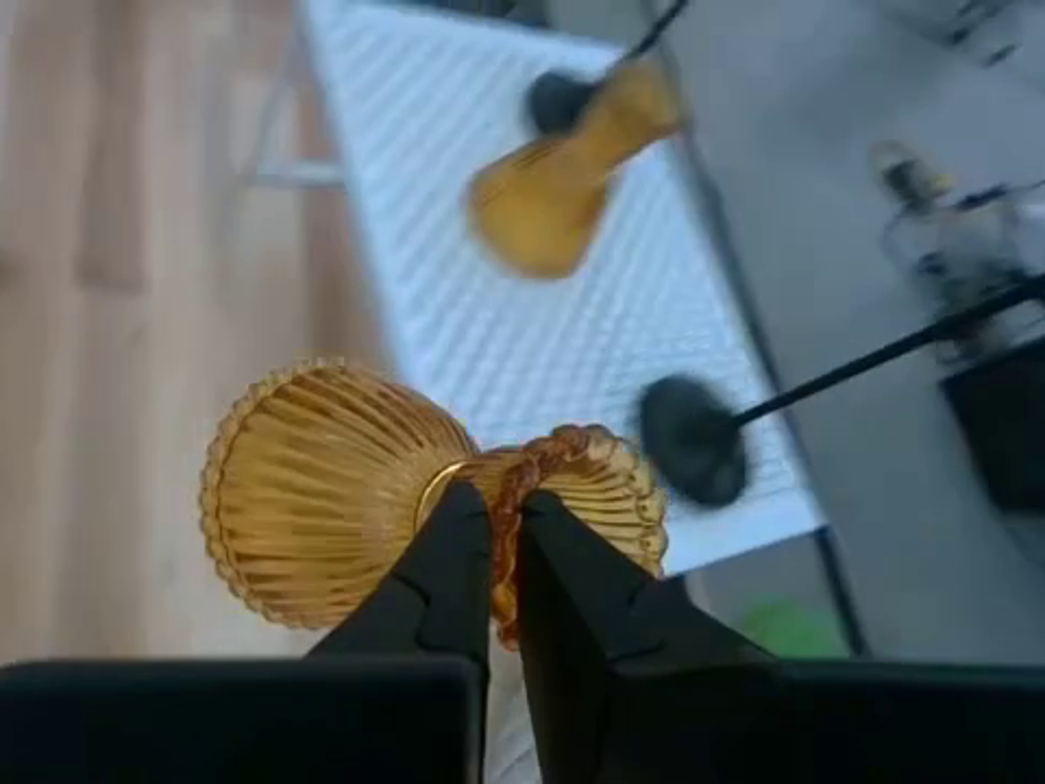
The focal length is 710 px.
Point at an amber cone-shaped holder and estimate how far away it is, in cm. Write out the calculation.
Position in the image: (541, 192)
Endpoints: (493, 247), (675, 106)
Size in pixels = sqrt((675 - 493)^2 + (247 - 106)^2) = 230 px
True size ≈ 9.9 cm
Depth = focal length * true size / size in pixels = 710 * 9.9 / 230 = 30.6 cm
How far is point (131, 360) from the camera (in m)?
0.38
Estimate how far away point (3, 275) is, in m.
0.37
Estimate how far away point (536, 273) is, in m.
0.34
